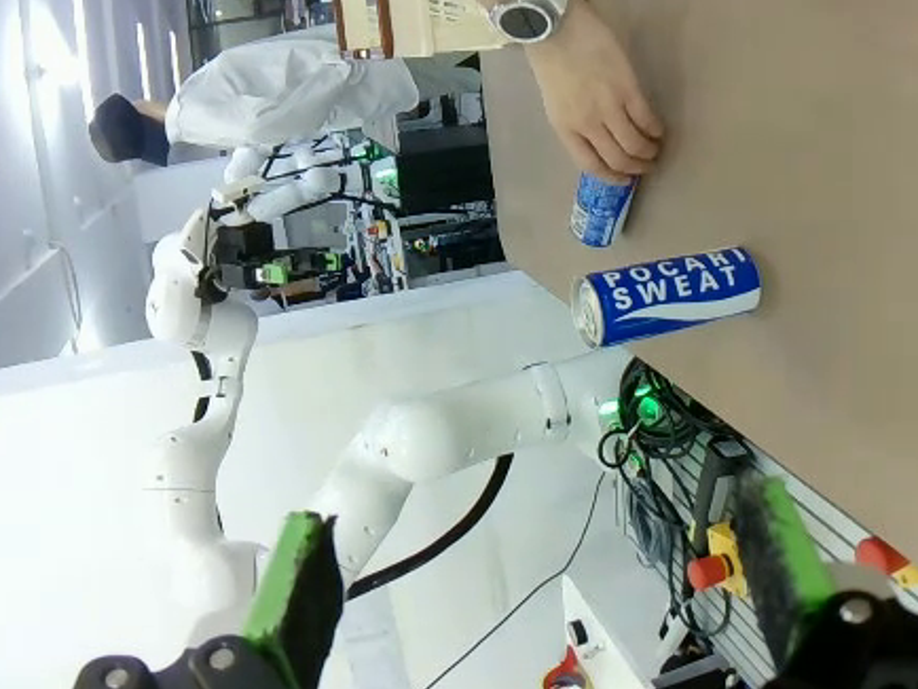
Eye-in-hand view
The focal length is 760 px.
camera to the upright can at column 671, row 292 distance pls 0.514 meters
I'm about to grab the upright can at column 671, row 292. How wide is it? 0.049 meters
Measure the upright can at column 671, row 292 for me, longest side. 0.138 meters
